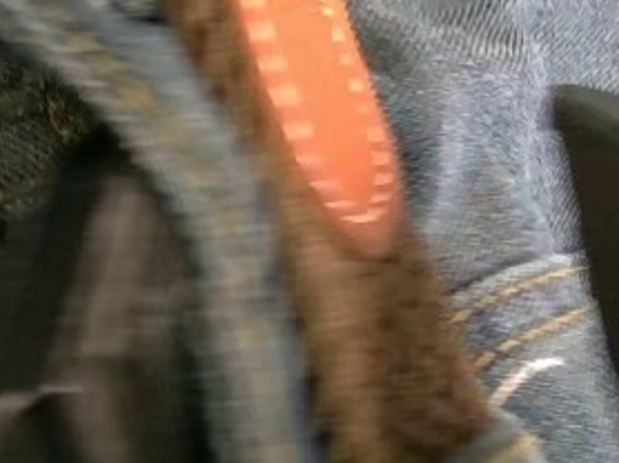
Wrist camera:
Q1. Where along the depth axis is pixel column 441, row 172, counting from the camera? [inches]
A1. 4.8

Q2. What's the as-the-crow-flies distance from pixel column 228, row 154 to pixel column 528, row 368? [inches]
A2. 2.2

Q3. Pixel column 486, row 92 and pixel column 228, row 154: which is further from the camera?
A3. pixel column 486, row 92

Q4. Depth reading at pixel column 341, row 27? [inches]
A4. 3.7

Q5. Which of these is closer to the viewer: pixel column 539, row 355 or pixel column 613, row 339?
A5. pixel column 613, row 339

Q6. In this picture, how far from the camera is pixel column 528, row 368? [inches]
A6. 4.7

